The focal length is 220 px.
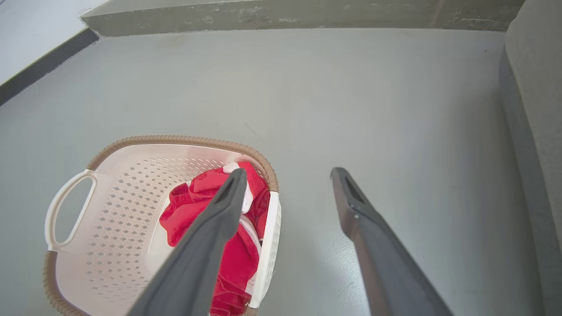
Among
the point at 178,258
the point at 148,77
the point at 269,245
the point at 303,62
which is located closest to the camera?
the point at 178,258

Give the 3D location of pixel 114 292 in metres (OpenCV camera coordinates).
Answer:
(-0.228, 0.186, 0.288)

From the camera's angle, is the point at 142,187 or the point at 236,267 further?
the point at 142,187

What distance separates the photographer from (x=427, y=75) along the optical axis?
421 mm

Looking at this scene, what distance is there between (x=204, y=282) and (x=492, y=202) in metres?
0.423

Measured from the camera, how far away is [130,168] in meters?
0.321

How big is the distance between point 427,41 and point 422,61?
0.204 feet

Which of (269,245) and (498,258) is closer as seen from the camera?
(269,245)

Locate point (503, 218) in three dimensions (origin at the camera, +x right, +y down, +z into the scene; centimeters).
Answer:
(32.6, 8.8, 30.0)

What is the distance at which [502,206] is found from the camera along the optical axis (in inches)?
12.05

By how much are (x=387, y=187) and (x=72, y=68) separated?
972mm

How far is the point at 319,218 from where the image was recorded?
349 mm

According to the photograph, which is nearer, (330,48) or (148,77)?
(330,48)

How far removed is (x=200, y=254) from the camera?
66 millimetres

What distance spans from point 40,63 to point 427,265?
1.165m

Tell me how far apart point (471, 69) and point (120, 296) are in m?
0.709

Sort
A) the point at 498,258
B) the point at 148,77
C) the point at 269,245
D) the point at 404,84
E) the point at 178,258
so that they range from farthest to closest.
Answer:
the point at 148,77 > the point at 404,84 > the point at 498,258 > the point at 269,245 > the point at 178,258

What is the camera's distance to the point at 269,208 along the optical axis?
22.9cm

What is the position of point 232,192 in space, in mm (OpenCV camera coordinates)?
(-20, 14, 90)

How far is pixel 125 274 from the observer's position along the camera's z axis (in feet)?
1.071

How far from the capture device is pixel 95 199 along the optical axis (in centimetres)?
30.3

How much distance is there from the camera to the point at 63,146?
1.751 ft

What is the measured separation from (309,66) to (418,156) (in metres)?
0.292
